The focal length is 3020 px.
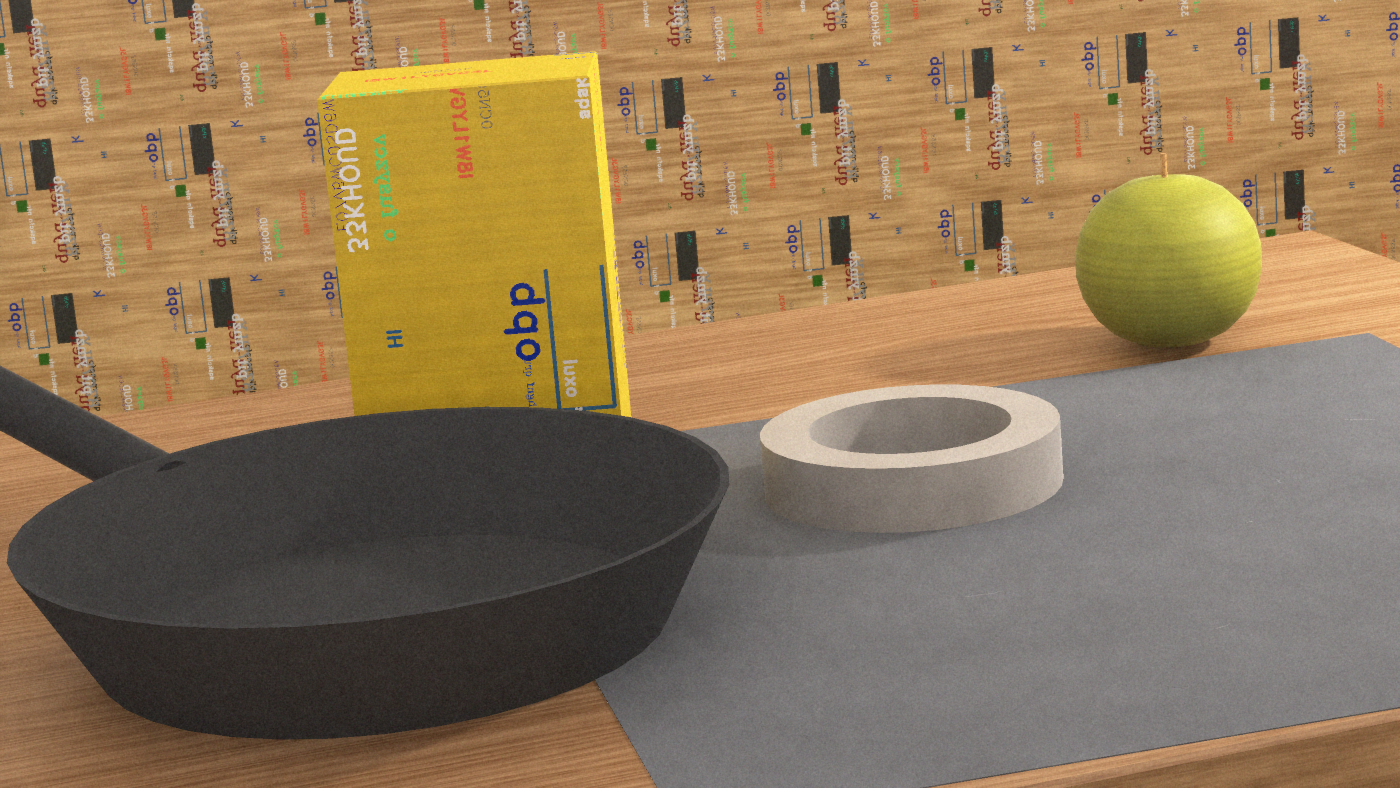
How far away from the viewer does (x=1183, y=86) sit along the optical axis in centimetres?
427.4

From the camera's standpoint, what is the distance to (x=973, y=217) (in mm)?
4296

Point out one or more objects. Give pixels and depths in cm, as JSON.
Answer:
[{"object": "box", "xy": [475, 236], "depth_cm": 112.7}]

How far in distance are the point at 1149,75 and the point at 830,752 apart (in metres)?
3.48

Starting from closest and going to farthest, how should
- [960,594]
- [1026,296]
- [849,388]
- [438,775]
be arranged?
[438,775], [960,594], [849,388], [1026,296]

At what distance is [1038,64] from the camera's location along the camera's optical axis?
13.939 ft

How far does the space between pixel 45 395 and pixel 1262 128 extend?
11.000 feet

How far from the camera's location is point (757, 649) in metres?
0.97

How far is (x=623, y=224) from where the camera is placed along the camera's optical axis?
4.26m

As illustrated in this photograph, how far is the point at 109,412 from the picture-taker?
426.2 cm

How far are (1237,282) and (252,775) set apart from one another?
53.2 cm

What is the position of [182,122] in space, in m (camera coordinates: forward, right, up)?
(4.168, -0.715, 0.375)

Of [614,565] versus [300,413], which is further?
[300,413]

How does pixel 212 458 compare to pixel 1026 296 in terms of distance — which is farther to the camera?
pixel 1026 296

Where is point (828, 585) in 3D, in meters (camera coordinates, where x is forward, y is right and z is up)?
(1.027, 0.044, -0.065)

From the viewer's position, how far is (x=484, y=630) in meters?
0.91

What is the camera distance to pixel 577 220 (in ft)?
3.69

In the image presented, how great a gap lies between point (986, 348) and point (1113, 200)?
91 mm
